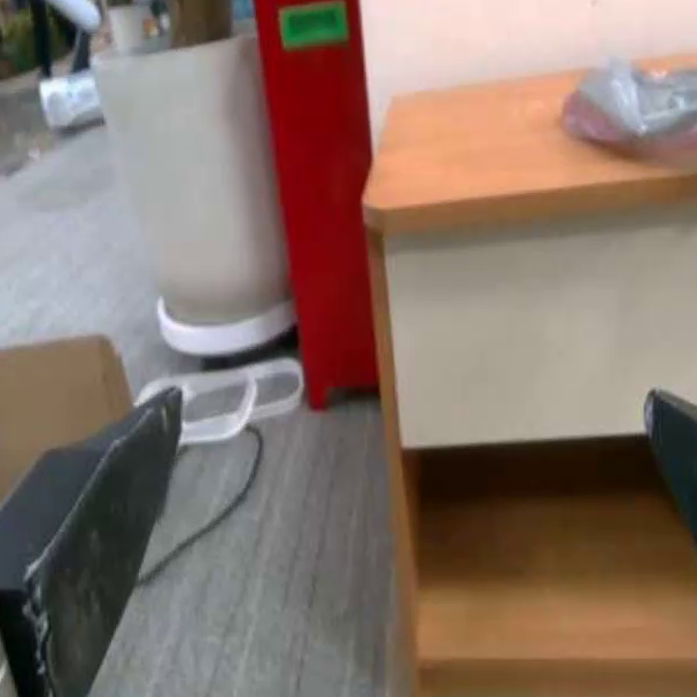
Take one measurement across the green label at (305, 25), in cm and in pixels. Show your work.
True span ≈ 9.8 cm
Edges: (280, 29), (347, 20)
Apparent span = √((347 − 280)² + (29 − 20)²) = 68 px
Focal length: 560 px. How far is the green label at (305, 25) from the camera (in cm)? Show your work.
Depth = focal length × true span ÷ apparent span = 560 × 9.8 ÷ 68 = 80.7 cm
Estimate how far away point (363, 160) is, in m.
0.885
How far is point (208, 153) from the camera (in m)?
0.971
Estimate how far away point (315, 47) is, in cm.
81.9
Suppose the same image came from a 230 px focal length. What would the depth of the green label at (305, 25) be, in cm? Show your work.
Depth = focal length × true span ÷ apparent span = 230 × 9.8 ÷ 68 = 33.1 cm
